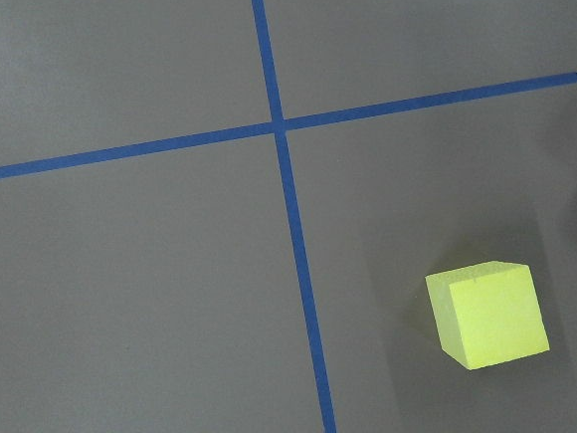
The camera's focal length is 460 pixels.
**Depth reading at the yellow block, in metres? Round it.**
The camera is 0.33 m from the yellow block.

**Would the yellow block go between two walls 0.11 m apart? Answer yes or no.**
Yes

